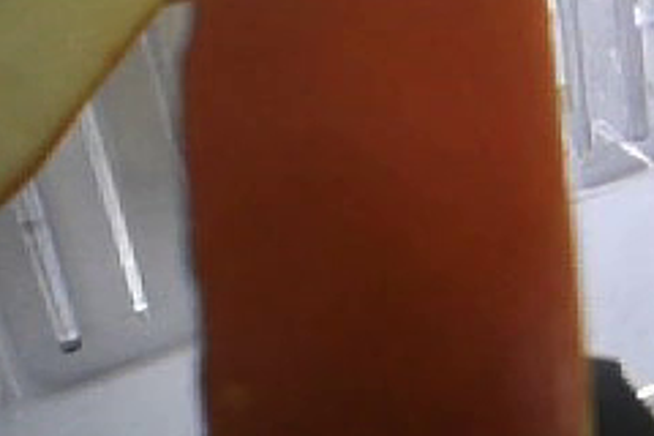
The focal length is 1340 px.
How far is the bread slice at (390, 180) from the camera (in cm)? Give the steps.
Real size ≈ 1.8 cm
Opposite edges: (190, 193), (565, 169)
Apparent size = √((565 - 190)² + (193 - 169)²) = 376 px
Depth = focal length × real size / apparent size = 1340 × 1.8 / 376 = 6.4 cm
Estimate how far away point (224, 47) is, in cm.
6.5
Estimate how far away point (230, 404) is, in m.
0.07
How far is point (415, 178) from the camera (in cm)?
6.4
